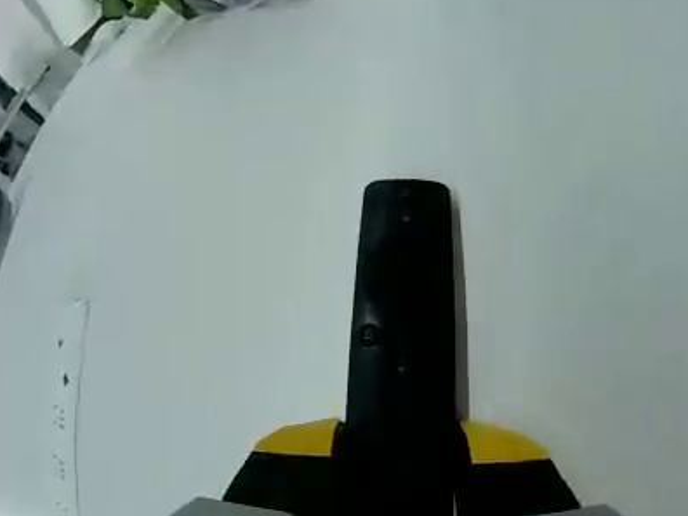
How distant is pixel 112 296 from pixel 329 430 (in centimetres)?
20.4

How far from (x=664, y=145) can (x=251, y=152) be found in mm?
239

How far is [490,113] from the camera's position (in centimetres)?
16.9

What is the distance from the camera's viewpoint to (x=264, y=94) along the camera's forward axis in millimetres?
243

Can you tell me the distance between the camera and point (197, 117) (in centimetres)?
26.6

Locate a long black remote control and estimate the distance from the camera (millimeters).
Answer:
(403, 351), 116 millimeters

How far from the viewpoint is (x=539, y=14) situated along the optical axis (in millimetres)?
188

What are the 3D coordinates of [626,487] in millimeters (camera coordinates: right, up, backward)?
(100, -90, -86)

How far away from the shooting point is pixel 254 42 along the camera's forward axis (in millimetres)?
290

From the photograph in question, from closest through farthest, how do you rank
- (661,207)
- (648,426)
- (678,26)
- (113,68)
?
(648,426), (661,207), (678,26), (113,68)

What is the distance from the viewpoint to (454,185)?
160 mm

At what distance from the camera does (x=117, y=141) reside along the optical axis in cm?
31.7

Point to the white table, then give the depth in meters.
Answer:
[647, 176], 0.125 meters

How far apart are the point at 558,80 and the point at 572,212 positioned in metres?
0.09

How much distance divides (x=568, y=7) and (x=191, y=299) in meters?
0.32

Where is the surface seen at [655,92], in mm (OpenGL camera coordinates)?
(174, 94, -135)

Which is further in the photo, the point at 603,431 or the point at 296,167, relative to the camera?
the point at 296,167

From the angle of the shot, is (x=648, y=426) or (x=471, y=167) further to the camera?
(x=471, y=167)

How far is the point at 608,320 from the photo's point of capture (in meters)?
0.11
